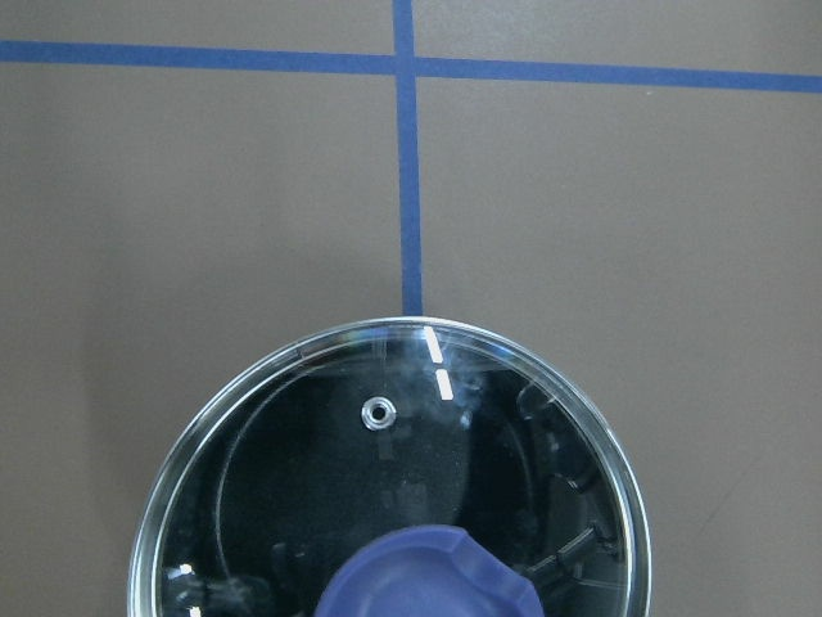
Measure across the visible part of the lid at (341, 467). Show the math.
Actual size ~ 16.3 cm
Endpoints: (163, 467), (628, 467)
Size in the image = 628 - 163 = 465 px
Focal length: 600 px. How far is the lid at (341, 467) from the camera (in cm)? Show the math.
Depth = focal length * actual size / size in the image = 600 * 16.3 / 465 = 21.0 cm
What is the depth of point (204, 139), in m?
0.281
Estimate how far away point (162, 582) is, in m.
0.204
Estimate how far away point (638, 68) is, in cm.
31.7
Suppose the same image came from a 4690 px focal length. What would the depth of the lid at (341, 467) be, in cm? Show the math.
Depth = focal length * actual size / size in the image = 4690 * 16.3 / 465 = 164.4 cm
